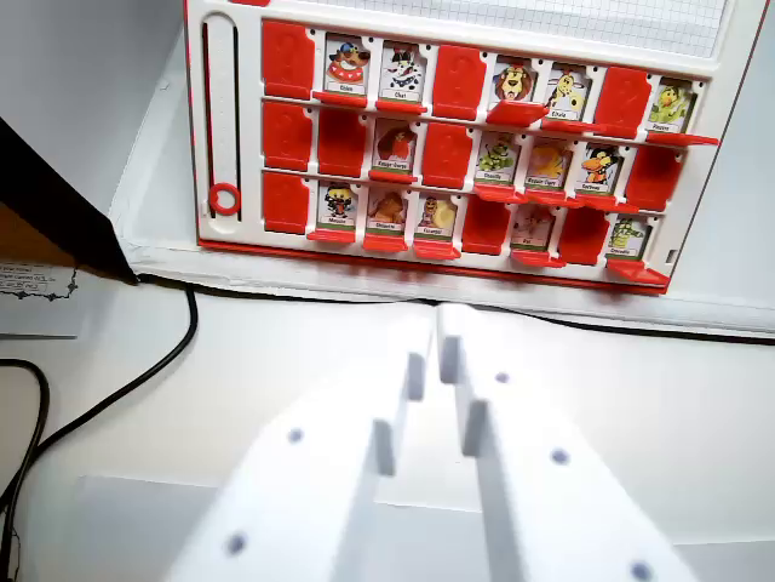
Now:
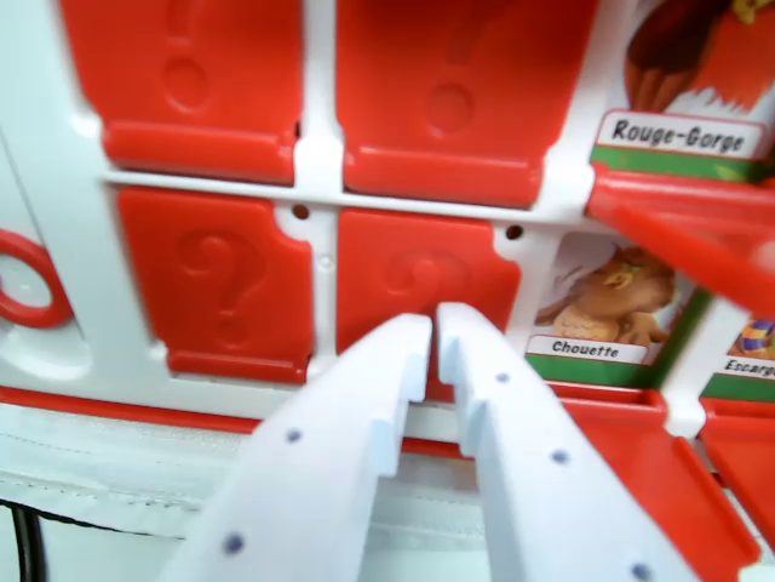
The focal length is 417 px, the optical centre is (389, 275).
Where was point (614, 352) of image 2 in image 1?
[392, 226]
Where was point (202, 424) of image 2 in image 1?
[269, 252]
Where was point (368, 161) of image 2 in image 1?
[324, 167]
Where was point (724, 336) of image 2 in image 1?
[415, 217]
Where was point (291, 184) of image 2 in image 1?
[306, 172]
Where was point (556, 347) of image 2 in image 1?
[377, 225]
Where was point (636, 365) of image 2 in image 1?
[399, 231]
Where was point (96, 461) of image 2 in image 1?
[229, 269]
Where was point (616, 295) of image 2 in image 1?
[389, 207]
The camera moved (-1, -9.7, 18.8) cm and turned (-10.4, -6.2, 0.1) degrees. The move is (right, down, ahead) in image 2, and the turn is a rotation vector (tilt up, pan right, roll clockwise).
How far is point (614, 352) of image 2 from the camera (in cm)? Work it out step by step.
Match in image 1: (392, 226)
Lens distortion: small
Corrected for the turn = (392, 226) rotated by (10.4, 6.2, -0.1) degrees = (438, 146)
Shift in y = 146 - 352 = -206 px
Pixels from centre = 146 - 275 = -129 px
Depth = (focal length * move down - pixels from centre * move ahead) / shift = (417 * (-9.7) - (-129) * 18.8) / (-206) = (-4044.9 - (-2425.2)) / (-206) = -1619.7 / (-206) = 7.9 cm
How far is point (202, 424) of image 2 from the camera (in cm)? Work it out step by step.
Match in image 1: (269, 252)
Lens distortion: small
Corrected for the turn = (269, 252) rotated by (10.4, 6.2, -0.1) degrees = (314, 176)
Shift in y = 176 - 424 = -248 px
Pixels from centre = 176 - 275 = -99 px
Depth = (focal length * move down - pixels from centre * move ahead) / shift = (417 * (-9.7) - (-99) * 18.8) / (-248) = (-4044.9 - (-1861.2)) / (-248) = -2183.7 / (-248) = 8.8 cm
